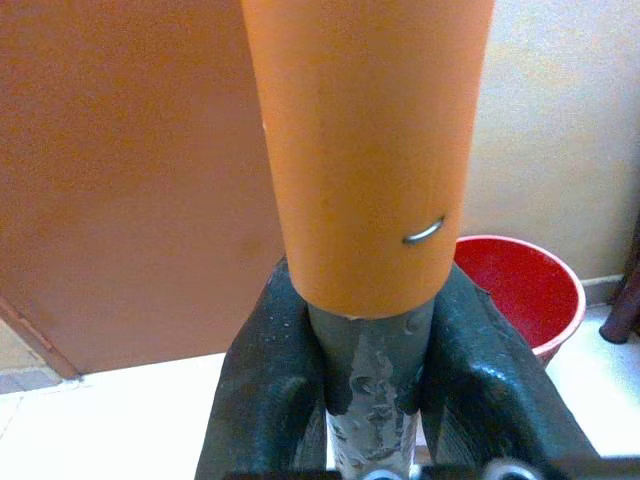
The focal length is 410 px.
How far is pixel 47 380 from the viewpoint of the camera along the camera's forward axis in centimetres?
93.1

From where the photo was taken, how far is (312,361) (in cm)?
6.4

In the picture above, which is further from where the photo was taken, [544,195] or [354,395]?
[544,195]

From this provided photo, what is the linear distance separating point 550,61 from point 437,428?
0.680 meters

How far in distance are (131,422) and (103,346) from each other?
0.187m

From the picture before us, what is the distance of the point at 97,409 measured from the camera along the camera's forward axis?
0.883m

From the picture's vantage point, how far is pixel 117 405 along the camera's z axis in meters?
0.886

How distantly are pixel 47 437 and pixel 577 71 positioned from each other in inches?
46.99

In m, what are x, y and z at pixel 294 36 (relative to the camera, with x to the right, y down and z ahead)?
(-0.003, -0.023, 0.046)

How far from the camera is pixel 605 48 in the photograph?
589mm

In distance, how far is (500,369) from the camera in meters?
0.057

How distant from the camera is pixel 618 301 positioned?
81.9cm

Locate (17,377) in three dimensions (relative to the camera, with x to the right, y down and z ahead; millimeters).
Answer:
(-704, 317, 934)

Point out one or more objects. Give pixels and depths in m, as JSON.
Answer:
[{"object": "cap", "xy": [365, 150], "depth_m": 0.051}]

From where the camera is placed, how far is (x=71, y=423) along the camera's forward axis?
0.868m

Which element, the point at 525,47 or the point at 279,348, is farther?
the point at 525,47

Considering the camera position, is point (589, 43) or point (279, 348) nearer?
point (279, 348)
